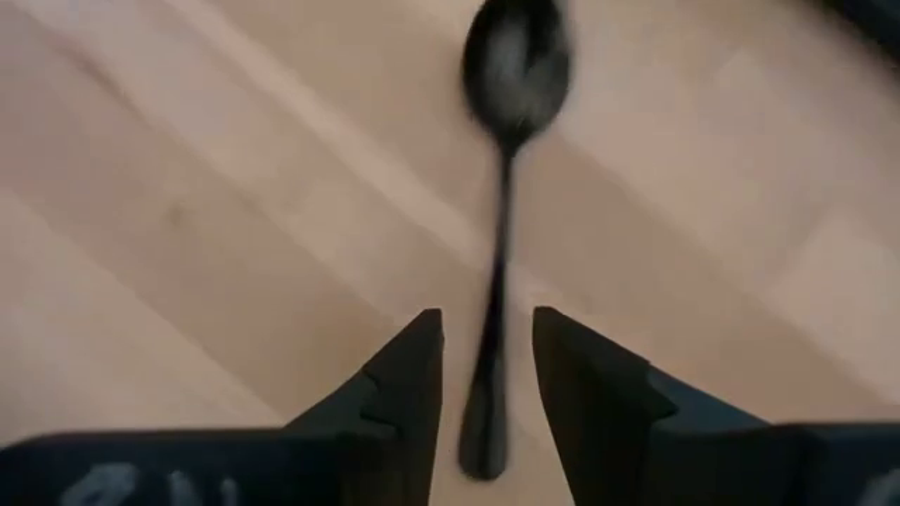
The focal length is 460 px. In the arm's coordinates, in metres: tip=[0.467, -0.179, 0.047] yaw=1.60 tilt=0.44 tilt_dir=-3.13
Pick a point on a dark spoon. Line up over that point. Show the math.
Dark spoon: pixel (516, 42)
Going straight down, the gripper lands at: (476, 315)
Gap right in the picture ≈ 0.014 m
Gap up in the picture ≈ 0.096 m
Picture right, in the arm's axes = (cos(yaw), sin(yaw)) = (cos(1.60), sin(1.60)) = (-0.029, 1.000)
Picture up, in the arm's axes = (-sin(yaw), cos(yaw)) = (-1.000, -0.029)
Move = gap right · picture right + gap up · picture up = 0.014 · (-0.029, 1.000) + 0.096 · (-1.000, -0.029) = (-0.096, 0.011) m
Goal = tip + move = (0.467, -0.179) + (-0.096, 0.011) = (0.371, -0.168) m
Distance to move = √((-0.096)² + 0.011²) = 0.097 m
Lined up to begin with (within 0.02 m)? 0.097 ≥ 0.02, so no
